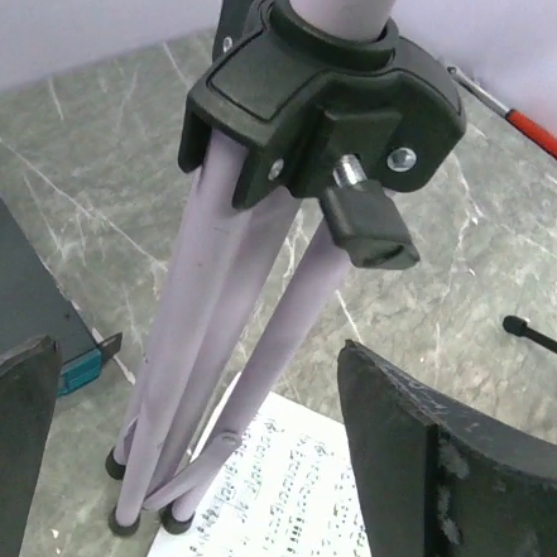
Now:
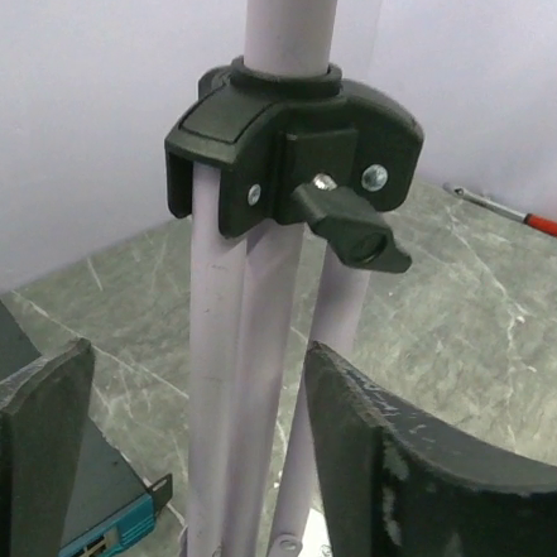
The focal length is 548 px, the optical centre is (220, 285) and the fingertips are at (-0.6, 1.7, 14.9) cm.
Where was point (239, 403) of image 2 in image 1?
[206, 333]
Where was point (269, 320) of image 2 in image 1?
[252, 264]
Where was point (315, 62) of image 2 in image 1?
[373, 23]
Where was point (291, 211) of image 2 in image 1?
[307, 188]
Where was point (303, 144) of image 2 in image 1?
[341, 125]
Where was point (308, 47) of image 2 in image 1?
[371, 3]
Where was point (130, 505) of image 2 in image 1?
[79, 359]
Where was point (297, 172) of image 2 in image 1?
[326, 151]
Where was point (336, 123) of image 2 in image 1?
[379, 99]
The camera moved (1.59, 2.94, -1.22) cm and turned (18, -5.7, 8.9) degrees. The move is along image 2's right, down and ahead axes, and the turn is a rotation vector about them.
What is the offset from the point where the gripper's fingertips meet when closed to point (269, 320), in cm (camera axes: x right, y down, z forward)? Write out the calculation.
Match in image 1: (252, 264)
Lens distortion: small
With the camera's turn undone = (252, 264) rotated by (-18, 5.7, -8.9) degrees = (320, 431)
Shift in y = 431 - 320 = 111 px
Pixels from centre = 431 - 285 = 146 px
Depth = (focal length × move down - pixels from centre × move ahead) / shift = (548 × 2.94 - 146 × (-1.22)) / 111 = (1611.12 - (-178.12)) / 111 = 1789.24 / 111 = 16.1 cm
Right of the camera = (x - centre x) × depth / focal length = (269 - 220) × 16.1 / 548 = 1.4 cm
Down from the camera = (y - centre y) × depth / focal length = (320 - 285) × 16.1 / 548 = 1.0 cm
Offset = (right, down, depth) - fingertips = (1.4, 1.0, 16.1) - (-0.6, 1.7, 14.9) = (2.0, -0.7, 1.2) cm
Between the fingers? maybe
